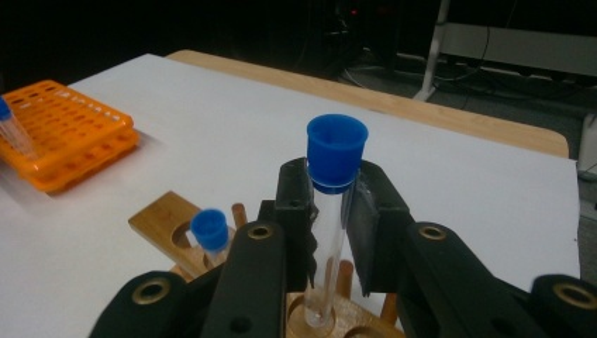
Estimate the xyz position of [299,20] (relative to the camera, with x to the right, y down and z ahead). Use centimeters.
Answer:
(0.6, -73.9, 152.3)

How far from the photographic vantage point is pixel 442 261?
0.059 metres

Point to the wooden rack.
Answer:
(159, 220)

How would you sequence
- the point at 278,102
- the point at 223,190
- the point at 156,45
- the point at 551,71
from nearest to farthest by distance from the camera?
the point at 223,190
the point at 278,102
the point at 156,45
the point at 551,71

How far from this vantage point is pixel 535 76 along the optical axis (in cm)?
176.5

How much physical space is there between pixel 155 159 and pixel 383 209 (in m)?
0.380

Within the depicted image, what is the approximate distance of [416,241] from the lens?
0.065 m

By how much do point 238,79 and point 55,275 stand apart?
40.5 centimetres

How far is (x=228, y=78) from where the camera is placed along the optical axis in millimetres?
573

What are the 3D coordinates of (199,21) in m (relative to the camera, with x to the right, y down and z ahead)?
(-0.509, -0.756, 1.570)

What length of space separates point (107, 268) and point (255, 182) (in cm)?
16.2

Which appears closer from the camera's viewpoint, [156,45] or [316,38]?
[156,45]

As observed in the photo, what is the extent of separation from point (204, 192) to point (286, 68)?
1.492 metres

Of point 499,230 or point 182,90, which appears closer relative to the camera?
point 499,230

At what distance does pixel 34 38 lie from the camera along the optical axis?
961 mm

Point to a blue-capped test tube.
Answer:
[331, 233]

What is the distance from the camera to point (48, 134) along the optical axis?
365 millimetres

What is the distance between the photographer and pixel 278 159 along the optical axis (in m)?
0.377

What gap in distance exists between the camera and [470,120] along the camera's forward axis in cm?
45.3
